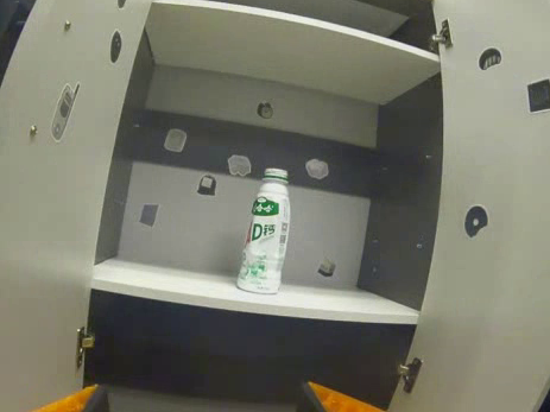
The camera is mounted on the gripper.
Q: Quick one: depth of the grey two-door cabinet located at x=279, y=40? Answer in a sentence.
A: The camera is 58.5 centimetres from the grey two-door cabinet located at x=279, y=40.
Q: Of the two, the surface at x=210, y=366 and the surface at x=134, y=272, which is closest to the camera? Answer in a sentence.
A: The surface at x=134, y=272 is nearer.
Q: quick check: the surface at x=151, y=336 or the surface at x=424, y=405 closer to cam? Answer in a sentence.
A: It looks like the surface at x=424, y=405 is nearer.
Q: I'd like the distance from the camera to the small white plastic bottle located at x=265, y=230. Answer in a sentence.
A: The depth is 56.2 centimetres.
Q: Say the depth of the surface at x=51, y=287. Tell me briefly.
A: Around 30.8 centimetres.
